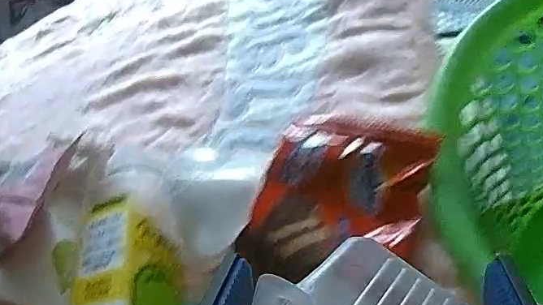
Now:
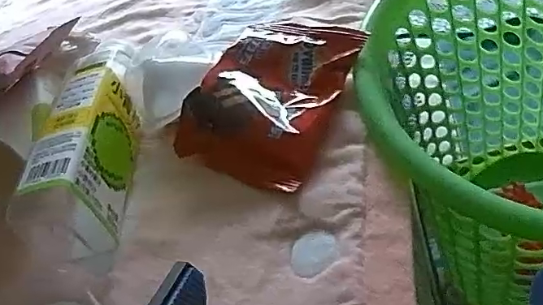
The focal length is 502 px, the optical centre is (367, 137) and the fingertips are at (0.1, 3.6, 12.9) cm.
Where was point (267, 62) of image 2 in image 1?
[322, 181]
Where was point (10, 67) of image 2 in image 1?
[15, 224]
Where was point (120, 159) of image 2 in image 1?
out of view
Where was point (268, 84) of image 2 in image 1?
[329, 213]
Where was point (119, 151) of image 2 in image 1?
[164, 301]
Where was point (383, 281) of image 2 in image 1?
out of view
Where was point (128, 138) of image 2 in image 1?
[169, 281]
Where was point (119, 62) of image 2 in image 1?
[142, 182]
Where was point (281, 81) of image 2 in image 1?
[343, 206]
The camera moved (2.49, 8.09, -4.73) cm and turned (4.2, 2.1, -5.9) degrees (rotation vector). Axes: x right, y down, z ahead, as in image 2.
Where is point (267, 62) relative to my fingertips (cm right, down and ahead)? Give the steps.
Match in image 1: (322, 181)
Lens distortion: small
With the camera's turn undone = (322, 181) rotated by (-4.2, -2.1, 5.9) degrees = (297, 213)
Shift in y = 213 − 62 = 151 px
Pixels from centre = 213 − 137 = 76 px
Depth = (focal length × move down − pixels from centre × move ahead) ÷ shift = (502 × 8.09 − 76 × (-4.73)) ÷ 151 = (4061.18 − (-359.48)) ÷ 151 = 4420.66 ÷ 151 = 29.3 cm
Right of the camera ≈ -6.0 cm
Down from the camera ≈ -4.5 cm
From the fingertips = (right, down, depth) − fingertips = (-6.0, -4.5, 29.3) − (0.1, 3.6, 12.9) = (-6.1, -8.1, 16.4) cm
Between the fingers? no
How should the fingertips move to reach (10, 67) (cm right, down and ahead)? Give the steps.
Match in image 1: (15, 224)
Lens distortion: too large to triangulate
Estimated depth ≈ 23.7 cm
Right of the camera ≈ -20.9 cm
Down from the camera ≈ -4.1 cm
From the fingertips = (right, down, depth) − fingertips = (-20.9, -4.1, 23.7) − (0.1, 3.6, 12.9) = (-21.0, -7.7, 10.8) cm
Between the fingers? no
